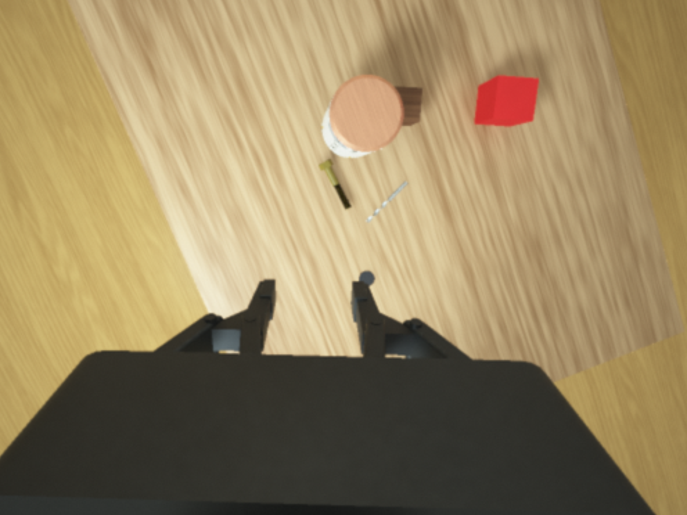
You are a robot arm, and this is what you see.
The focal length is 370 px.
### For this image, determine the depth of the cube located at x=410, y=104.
16.9 inches.

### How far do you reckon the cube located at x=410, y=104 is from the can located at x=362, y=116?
4.1 inches.

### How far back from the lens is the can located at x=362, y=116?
14.1 inches.

